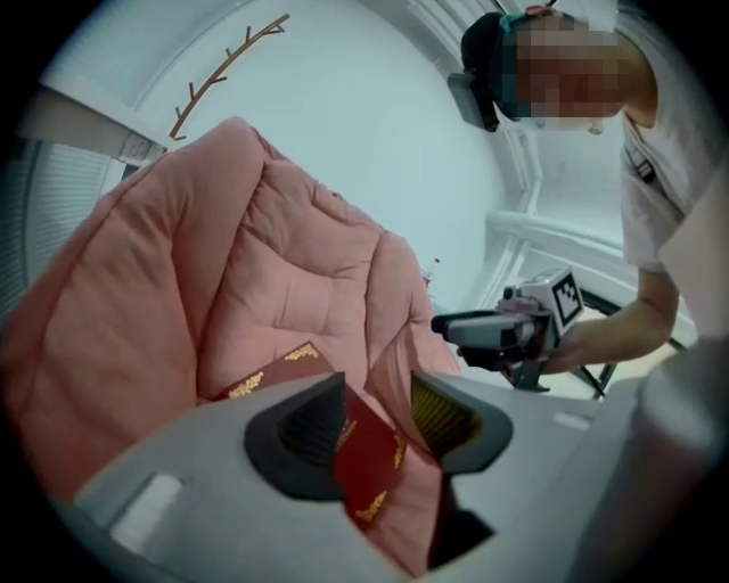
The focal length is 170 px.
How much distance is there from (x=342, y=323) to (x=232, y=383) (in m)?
0.262

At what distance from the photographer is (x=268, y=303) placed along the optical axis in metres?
0.295

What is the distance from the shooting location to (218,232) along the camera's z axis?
0.205m

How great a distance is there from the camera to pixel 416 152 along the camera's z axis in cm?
113.9

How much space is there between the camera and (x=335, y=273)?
0.439 meters

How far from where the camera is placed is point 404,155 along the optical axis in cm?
111.2

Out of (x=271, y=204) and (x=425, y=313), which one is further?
(x=425, y=313)

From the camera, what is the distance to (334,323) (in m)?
0.402

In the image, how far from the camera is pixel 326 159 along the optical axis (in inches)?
35.50

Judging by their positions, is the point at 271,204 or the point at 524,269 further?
the point at 524,269

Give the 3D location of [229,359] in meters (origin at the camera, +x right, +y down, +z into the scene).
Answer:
(-0.212, 0.107, 0.209)

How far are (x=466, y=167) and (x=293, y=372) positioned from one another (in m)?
2.157

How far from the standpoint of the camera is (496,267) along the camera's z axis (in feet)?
6.303

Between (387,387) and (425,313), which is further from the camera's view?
(425,313)

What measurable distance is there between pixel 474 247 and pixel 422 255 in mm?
936

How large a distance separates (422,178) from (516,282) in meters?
1.741

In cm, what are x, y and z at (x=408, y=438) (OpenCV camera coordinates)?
(8.9, 34.0, 31.2)

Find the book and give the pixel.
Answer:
[371,467]
